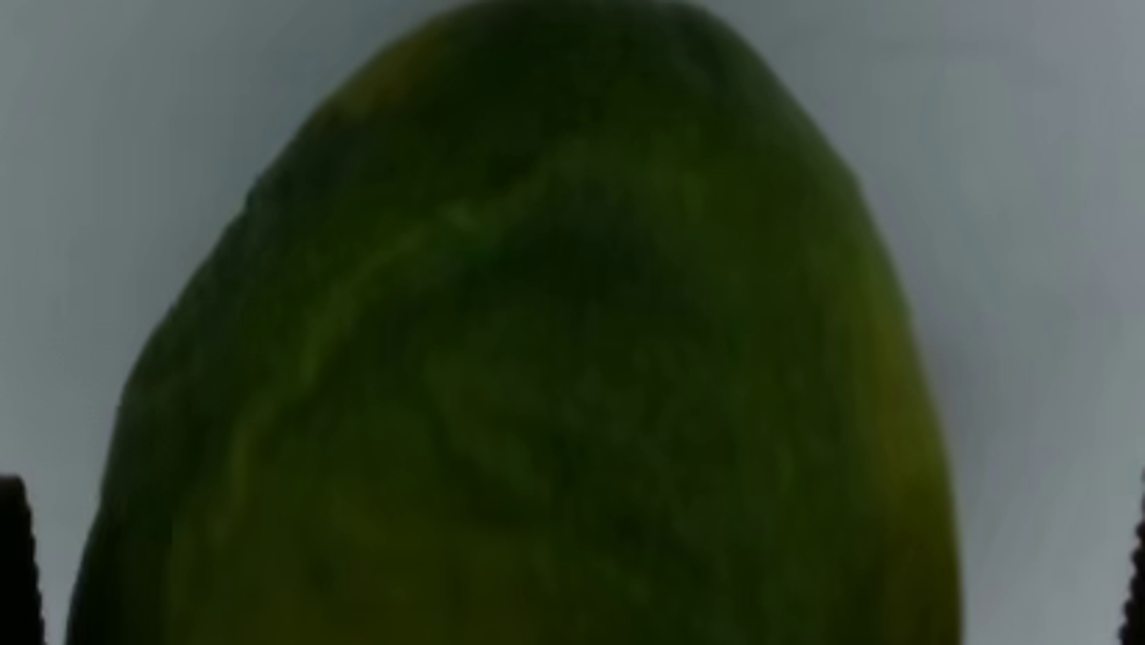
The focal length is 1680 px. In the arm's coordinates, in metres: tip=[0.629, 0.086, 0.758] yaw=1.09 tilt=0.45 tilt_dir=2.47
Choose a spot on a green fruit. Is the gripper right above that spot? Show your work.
Green fruit: pixel (529, 401)
Going straight down, the gripper lands at: (589, 515)
Gap right in the picture: about -0.006 m
Gap up in the picture: about 0.012 m
Picture right, in the arm's axes = (cos(yaw), sin(yaw)) = (cos(1.09), sin(1.09)) = (0.462, 0.887)
Picture up, in the arm's axes = (-sin(yaw), cos(yaw)) = (-0.887, 0.462)
Move = gap right * picture right + gap up * picture up = -0.006 * (0.462, 0.887) + 0.012 * (-0.887, 0.462) = (-0.013, 0.000) m
Goal = tip + move = (0.629, 0.086) + (-0.013, 0.000) = (0.616, 0.086) m
Length of the move = sqrt((-0.013)^2 + 0.000^2) = 0.013 m
Lined up (within 0.02 m)? 0.013 < 0.02, so yes
